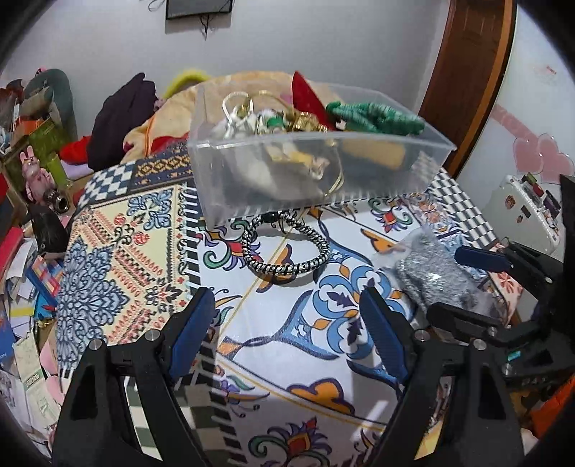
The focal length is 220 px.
What distance is the red cloth seen at (305, 93) from the camera at, in cm? Leave out the unit.

17.3

Compared to pixel (280, 249), how much farther from the lens is pixel (428, 201), in cm? Leave out the unit.

6.3

Quick one: depth of pixel (385, 313), in cm? Leave out the unit.

8.6

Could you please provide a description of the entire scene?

A table draped in a patterned covering with floral designs and checkered borders holds a clear plastic bin filled with assorted items, and a black and white looped object lies in front of it. Black gripper parts extend into view along the bottom and from the right, where a crumpled grey item lies beside them. The surrounding room appears cluttered, with various belongings piled on the left, a pale wall behind the table and a brown door-like panel towards the right.

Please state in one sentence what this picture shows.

The picture shows a table with a colourful floral covering, on which a clear plastic box of assorted items, a black and white cord-like loop and a crumpled grey item rest, with black robotic grippers in the foreground.

